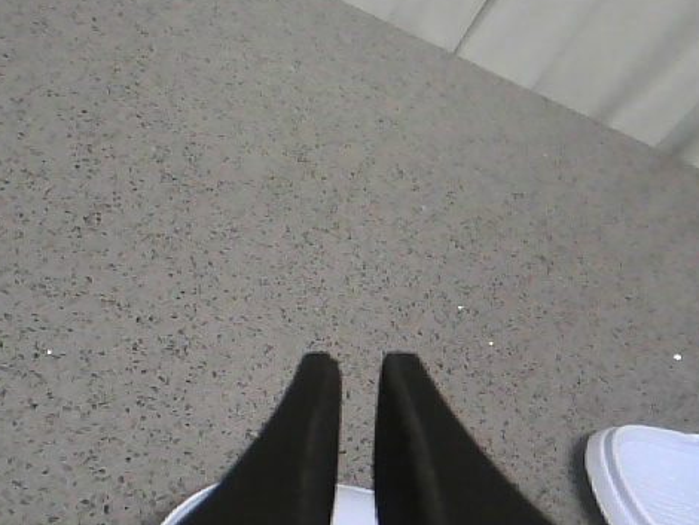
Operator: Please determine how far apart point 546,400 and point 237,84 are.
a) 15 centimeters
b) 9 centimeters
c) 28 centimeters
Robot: c
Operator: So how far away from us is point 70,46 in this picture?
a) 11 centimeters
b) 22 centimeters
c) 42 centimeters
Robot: c
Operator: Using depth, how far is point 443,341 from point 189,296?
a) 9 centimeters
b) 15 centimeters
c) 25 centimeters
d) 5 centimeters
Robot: b
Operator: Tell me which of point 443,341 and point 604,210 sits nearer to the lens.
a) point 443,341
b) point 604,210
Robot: a
